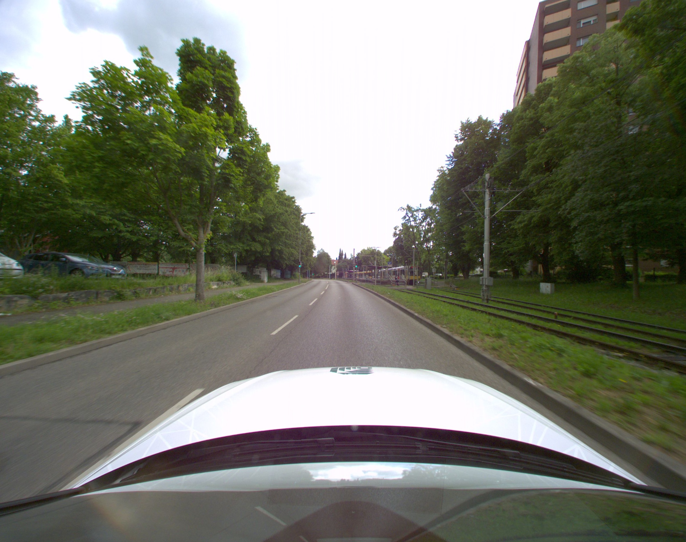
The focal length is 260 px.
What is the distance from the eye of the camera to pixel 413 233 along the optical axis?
203 ft

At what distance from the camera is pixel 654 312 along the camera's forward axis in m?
11.4

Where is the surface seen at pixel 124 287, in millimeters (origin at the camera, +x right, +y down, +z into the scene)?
(-10277, 792, 11793)

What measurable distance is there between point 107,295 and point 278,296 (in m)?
7.90

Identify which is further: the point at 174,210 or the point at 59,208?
the point at 59,208

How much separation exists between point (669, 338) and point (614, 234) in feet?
26.5

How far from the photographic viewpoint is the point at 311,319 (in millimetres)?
8334

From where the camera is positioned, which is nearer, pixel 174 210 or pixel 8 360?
pixel 8 360

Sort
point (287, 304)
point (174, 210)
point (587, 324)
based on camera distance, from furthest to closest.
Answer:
point (287, 304) → point (174, 210) → point (587, 324)

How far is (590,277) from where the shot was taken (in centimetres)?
2444

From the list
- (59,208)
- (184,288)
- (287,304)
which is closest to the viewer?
(287,304)

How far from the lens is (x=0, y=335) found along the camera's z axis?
4.62 meters

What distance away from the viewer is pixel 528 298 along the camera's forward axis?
18053 mm

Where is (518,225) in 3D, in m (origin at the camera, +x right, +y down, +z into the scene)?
(14.46, -3.69, 21.70)

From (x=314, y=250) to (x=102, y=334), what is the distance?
54.7m

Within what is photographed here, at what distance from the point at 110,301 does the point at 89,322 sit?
5.69 m

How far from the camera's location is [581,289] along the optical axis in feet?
61.6

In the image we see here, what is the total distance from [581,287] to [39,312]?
29.1 m

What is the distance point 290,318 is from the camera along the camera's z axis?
856 cm

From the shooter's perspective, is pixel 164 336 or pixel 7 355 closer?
pixel 7 355

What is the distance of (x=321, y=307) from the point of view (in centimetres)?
1150

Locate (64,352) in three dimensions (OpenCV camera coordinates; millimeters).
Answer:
(-5214, 1505, 4733)

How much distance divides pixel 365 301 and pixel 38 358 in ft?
35.3
